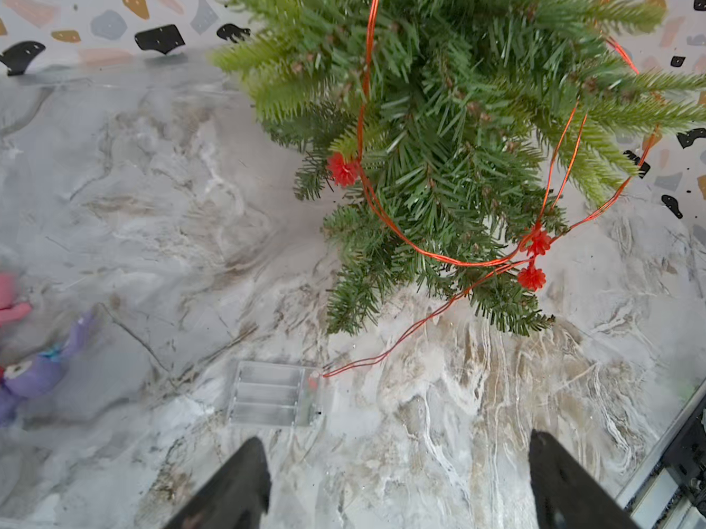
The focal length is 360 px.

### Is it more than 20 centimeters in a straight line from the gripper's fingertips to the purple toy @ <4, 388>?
yes

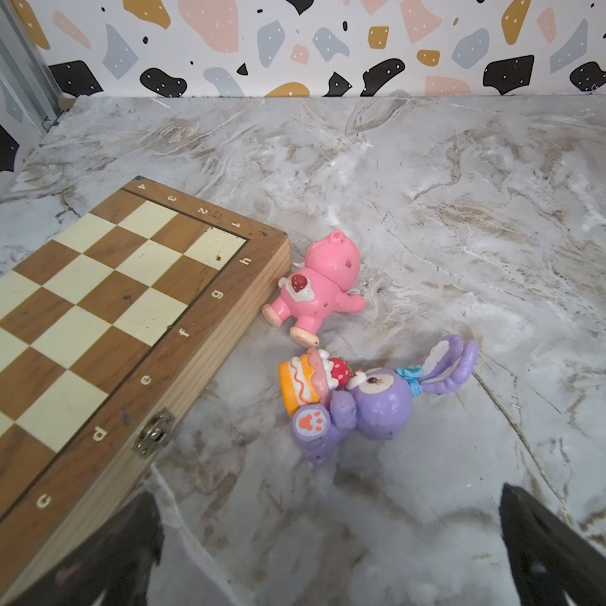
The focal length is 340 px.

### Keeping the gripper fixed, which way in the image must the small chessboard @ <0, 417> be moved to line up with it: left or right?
right

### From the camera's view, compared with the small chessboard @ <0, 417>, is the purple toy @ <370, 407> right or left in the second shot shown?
right

